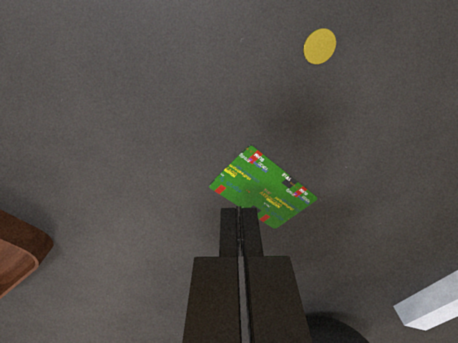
Say whether the arm needs to shift left or right to align with the coin. -> Right.
Tell me whether the card sits left of the fingers. Reply YES or NO. -> NO.
Say whether the block is less than 20 centimetres from the pincer tips. Reply YES or NO. -> NO.
Which side would I find the spot at (x=243, y=337) on relative to my fingers, left or right? -> Right.
